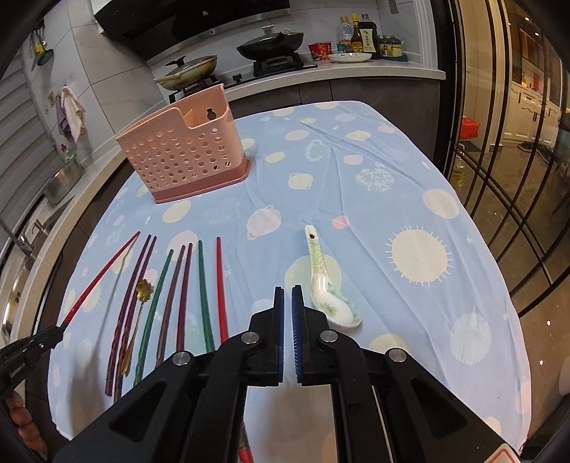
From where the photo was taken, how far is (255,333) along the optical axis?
7.9 centimetres

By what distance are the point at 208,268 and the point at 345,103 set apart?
50.3 cm

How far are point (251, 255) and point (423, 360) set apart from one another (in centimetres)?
19.0

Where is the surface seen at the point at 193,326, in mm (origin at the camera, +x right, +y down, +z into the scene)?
(-89, 83, 188)

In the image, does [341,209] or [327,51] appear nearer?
[341,209]

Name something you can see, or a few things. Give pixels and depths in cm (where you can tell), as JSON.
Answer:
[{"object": "chopstick", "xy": [90, 286]}, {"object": "white ceramic spoon", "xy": [326, 285], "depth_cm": 17.8}, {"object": "holder", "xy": [181, 152], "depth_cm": 27.8}]

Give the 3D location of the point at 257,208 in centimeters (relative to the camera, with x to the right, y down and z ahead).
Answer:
(-3.6, -3.8, 27.1)

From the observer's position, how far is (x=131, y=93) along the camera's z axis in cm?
76.6

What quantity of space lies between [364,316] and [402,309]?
33mm

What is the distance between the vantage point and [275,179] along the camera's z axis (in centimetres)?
30.5

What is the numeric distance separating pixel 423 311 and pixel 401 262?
0.051m

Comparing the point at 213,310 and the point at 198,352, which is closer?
the point at 198,352

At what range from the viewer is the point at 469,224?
190mm

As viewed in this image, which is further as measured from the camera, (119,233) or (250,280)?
(119,233)

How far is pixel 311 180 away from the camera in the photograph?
28.6cm

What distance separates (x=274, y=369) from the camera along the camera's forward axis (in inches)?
2.58

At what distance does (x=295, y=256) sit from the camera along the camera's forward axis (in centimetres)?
21.5

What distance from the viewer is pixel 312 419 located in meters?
0.119
